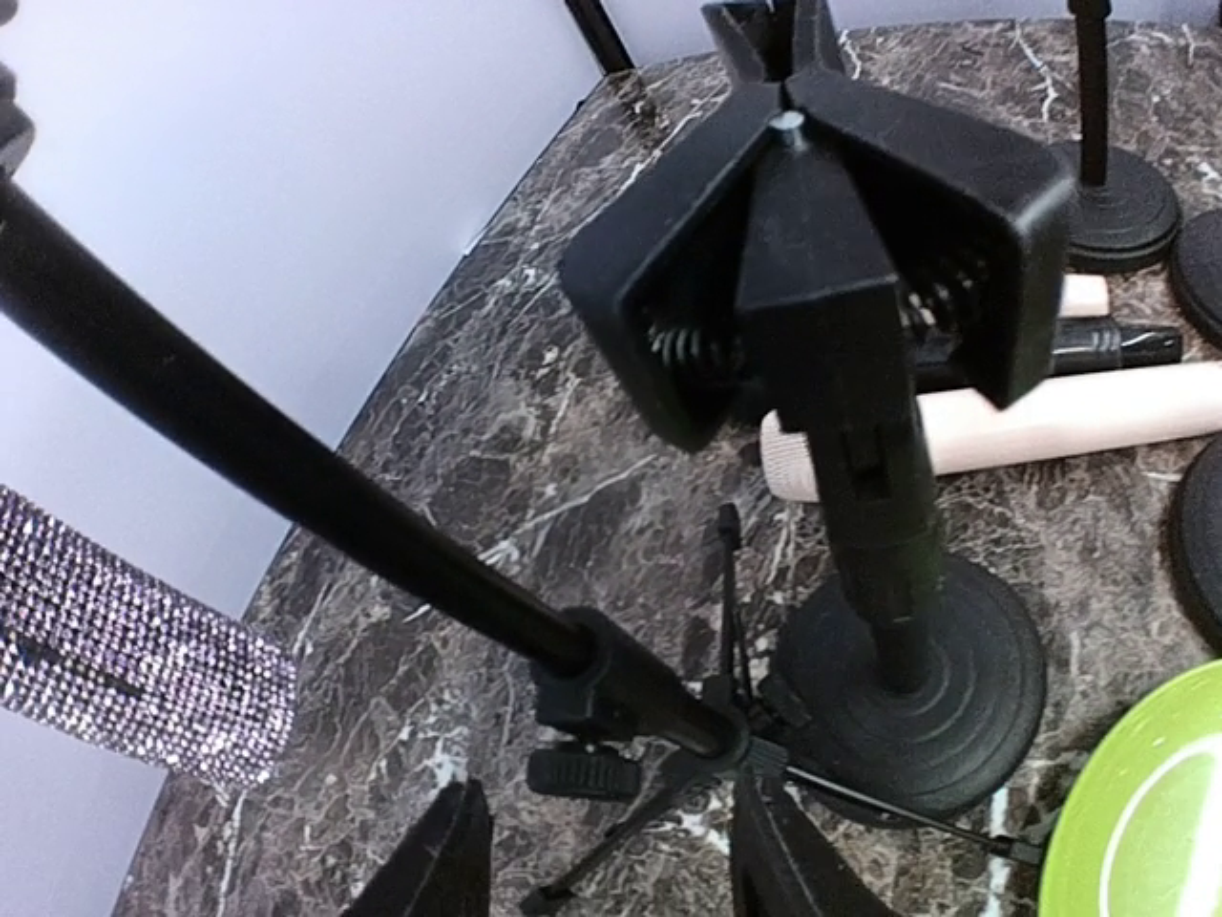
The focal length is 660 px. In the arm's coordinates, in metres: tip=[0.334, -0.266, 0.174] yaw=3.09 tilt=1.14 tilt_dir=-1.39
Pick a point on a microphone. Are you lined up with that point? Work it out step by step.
Microphone: pixel (117, 660)
Spot straight below the gripper: (803, 846)
Offset right in the image: about -0.068 m
Offset up in the image: about 0.014 m
Image right, in the arm's axes = (cos(yaw), sin(yaw)) = (cos(3.09), sin(3.09)) = (-0.999, 0.052)
Image up, in the arm's axes = (-sin(yaw), cos(yaw)) = (-0.052, -0.999)
Move = offset right * image right + offset up * image up = -0.068 * (-0.999, 0.052) + 0.014 * (-0.052, -0.999) = (0.067, -0.018) m
Goal = tip + move = (0.334, -0.266) + (0.067, -0.018) = (0.401, -0.284) m
Length of the move = sqrt(0.067^2 + (-0.018)^2) = 0.069 m
Lined up (within 0.02 m)? 0.069 >= 0.02, so no
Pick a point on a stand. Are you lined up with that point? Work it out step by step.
Stand: pixel (1127, 224)
Spot straight below the gripper: (803, 846)
Offset right in the image: about 0.243 m
Offset up in the image: about 0.238 m
Image right, in the arm's axes = (cos(yaw), sin(yaw)) = (cos(3.09), sin(3.09)) = (-0.999, 0.052)
Image up, in the arm's axes = (-sin(yaw), cos(yaw)) = (-0.052, -0.999)
Move = offset right * image right + offset up * image up = 0.243 * (-0.999, 0.052) + 0.238 * (-0.052, -0.999) = (-0.255, -0.225) m
Goal = tip + move = (0.334, -0.266) + (-0.255, -0.225) = (0.079, -0.491) m
Length of the move = sqrt((-0.255)^2 + (-0.225)^2) = 0.340 m
Lined up (within 0.02 m)? 0.340 >= 0.02, so no
